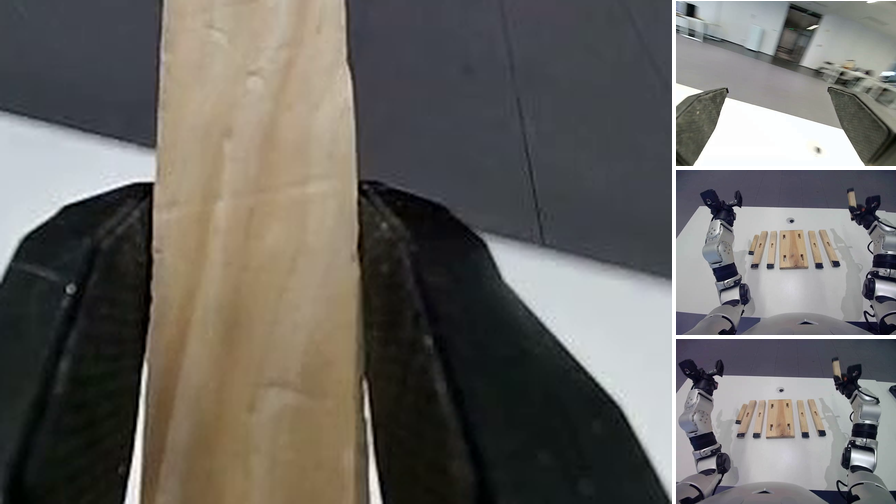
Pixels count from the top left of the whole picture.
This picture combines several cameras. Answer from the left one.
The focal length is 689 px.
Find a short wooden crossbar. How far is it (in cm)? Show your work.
Position in the image: (247, 254)
Opposite edges: (155, 202), (356, 202)
Size in pixels = 356 - 155 = 201 px
Real size ≈ 2.7 cm
Depth = focal length * real size / size in pixels = 689 * 2.7 / 201 = 9.3 cm
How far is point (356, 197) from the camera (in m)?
0.091
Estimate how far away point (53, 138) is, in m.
0.405
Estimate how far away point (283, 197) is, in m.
0.092
